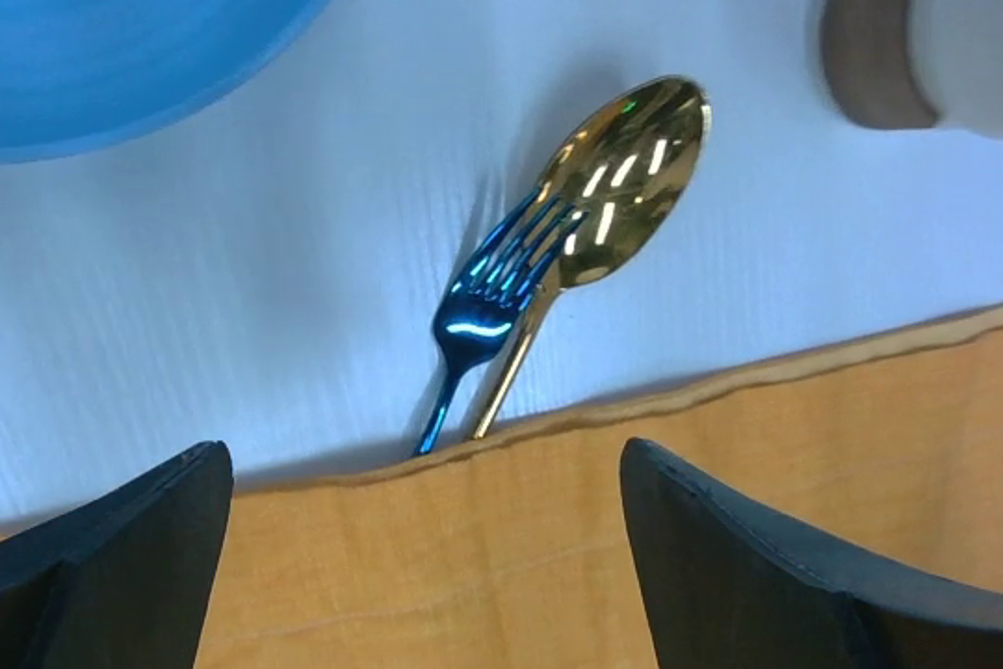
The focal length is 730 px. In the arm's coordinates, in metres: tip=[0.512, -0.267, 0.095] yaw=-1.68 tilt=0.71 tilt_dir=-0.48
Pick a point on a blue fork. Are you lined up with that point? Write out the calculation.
Blue fork: at (480, 320)
Going straight down, the gripper lands at: (355, 384)
Error right in the image ≈ 0.037 m
Error up in the image ≈ 0.018 m
Image right, in the arm's axes = (cos(yaw), sin(yaw)) = (cos(-1.68), sin(-1.68)) = (-0.109, -0.994)
Image up, in the arm's axes = (-sin(yaw), cos(yaw)) = (0.994, -0.109)
Move = error right * image right + error up * image up = 0.037 * (-0.109, -0.994) + 0.018 * (0.994, -0.109) = (0.014, -0.039) m
Goal = tip + move = (0.512, -0.267) + (0.014, -0.039) = (0.526, -0.306) m
Distance to move = sqrt(0.014^2 + (-0.039)^2) = 0.041 m
Lined up (within 0.02 m)? 0.041 >= 0.02, so no
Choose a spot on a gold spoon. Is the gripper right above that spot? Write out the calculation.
Gold spoon: at (626, 171)
Going straight down, the gripper lands at: (355, 384)
Error right in the image ≈ 0.073 m
Error up in the image ≈ 0.059 m
Image right, in the arm's axes = (cos(yaw), sin(yaw)) = (cos(-1.68), sin(-1.68)) = (-0.109, -0.994)
Image up, in the arm's axes = (-sin(yaw), cos(yaw)) = (0.994, -0.109)
Move = error right * image right + error up * image up = 0.073 * (-0.109, -0.994) + 0.059 * (0.994, -0.109) = (0.051, -0.079) m
Goal = tip + move = (0.512, -0.267) + (0.051, -0.079) = (0.563, -0.346) m
Distance to move = sqrt(0.051^2 + (-0.079)^2) = 0.094 m
Lined up (within 0.02 m)? 0.094 >= 0.02, so no
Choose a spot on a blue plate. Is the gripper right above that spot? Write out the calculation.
Blue plate: at (38, 13)
Going straight down, the gripper lands at: (355, 384)
Error right in the image ≈ -0.074 m
Error up in the image ≈ 0.096 m
Image right, in the arm's axes = (cos(yaw), sin(yaw)) = (cos(-1.68), sin(-1.68)) = (-0.109, -0.994)
Image up, in the arm's axes = (-sin(yaw), cos(yaw)) = (0.994, -0.109)
Move = error right * image right + error up * image up = -0.074 * (-0.109, -0.994) + 0.096 * (0.994, -0.109) = (0.103, 0.063) m
Goal = tip + move = (0.512, -0.267) + (0.103, 0.063) = (0.615, -0.204) m
Distance to move = sqrt(0.103^2 + 0.063^2) = 0.121 m
Lined up (within 0.02 m)? 0.121 >= 0.02, so no
